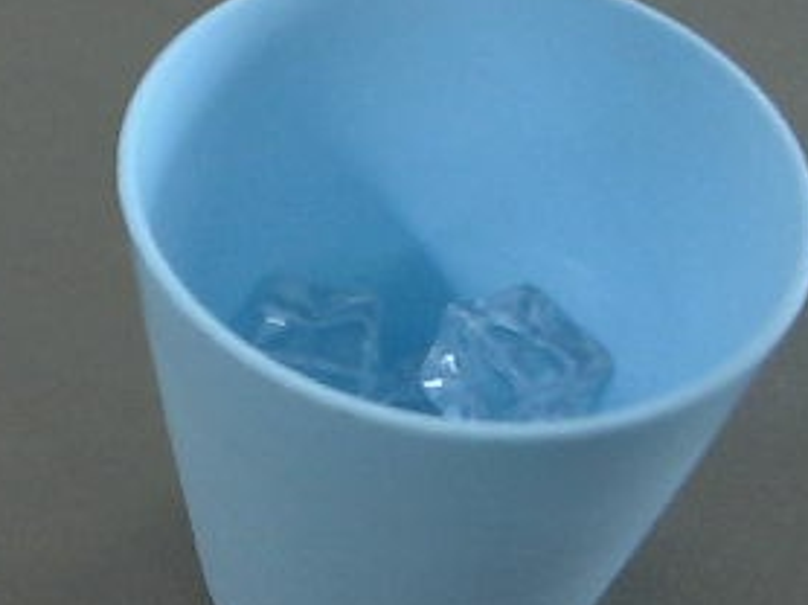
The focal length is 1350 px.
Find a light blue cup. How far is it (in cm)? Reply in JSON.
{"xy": [434, 129], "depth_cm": 19.2}
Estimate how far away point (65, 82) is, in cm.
29.2
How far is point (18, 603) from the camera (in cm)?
20.3
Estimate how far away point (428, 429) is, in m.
0.123
